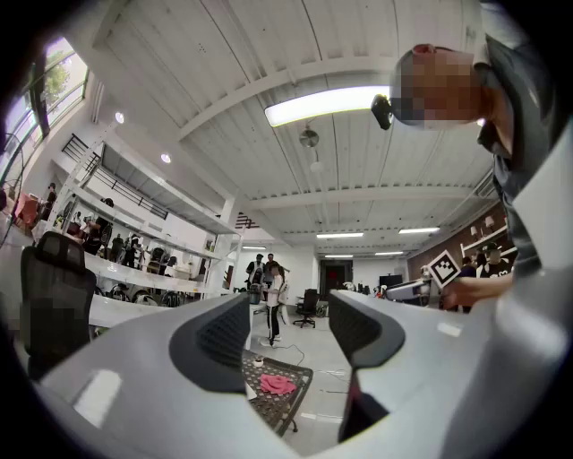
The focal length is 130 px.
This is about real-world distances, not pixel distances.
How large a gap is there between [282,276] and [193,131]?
2.771 metres

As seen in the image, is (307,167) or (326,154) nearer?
(326,154)

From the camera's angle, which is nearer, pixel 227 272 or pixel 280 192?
pixel 280 192

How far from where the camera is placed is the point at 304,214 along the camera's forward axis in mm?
3390

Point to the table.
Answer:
[300,394]

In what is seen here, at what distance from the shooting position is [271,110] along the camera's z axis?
95.8 centimetres

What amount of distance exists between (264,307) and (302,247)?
336.2cm

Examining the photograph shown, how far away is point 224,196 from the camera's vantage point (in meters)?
2.482

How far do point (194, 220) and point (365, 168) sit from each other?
2628 mm

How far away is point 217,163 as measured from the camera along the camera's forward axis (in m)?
2.019

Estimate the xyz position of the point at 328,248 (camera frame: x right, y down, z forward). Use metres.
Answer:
(1.776, 1.013, 5.699)

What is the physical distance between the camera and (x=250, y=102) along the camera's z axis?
1138 millimetres

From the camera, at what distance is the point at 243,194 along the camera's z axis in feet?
9.034

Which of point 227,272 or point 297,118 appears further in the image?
point 227,272

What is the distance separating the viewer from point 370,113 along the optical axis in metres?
1.088

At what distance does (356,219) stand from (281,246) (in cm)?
333.0

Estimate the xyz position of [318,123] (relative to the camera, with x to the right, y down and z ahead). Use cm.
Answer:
(35.8, -119.3, 132.8)

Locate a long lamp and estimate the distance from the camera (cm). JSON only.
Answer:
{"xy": [327, 104], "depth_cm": 85.0}

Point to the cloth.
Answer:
[277, 385]

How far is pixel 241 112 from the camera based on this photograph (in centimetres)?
124.6
